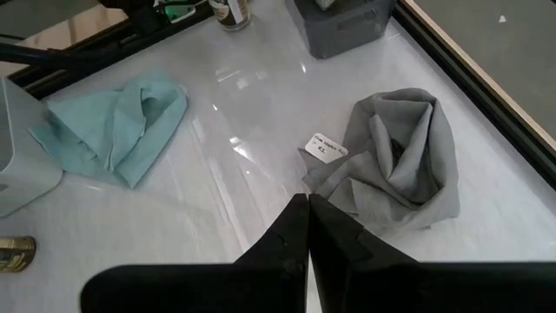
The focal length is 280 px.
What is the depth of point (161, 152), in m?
0.427
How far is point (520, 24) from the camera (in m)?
1.426
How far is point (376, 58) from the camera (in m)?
0.425
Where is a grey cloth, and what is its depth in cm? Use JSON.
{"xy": [391, 183], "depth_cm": 28.1}
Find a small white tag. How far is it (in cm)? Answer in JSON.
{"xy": [321, 147], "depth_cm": 37.1}
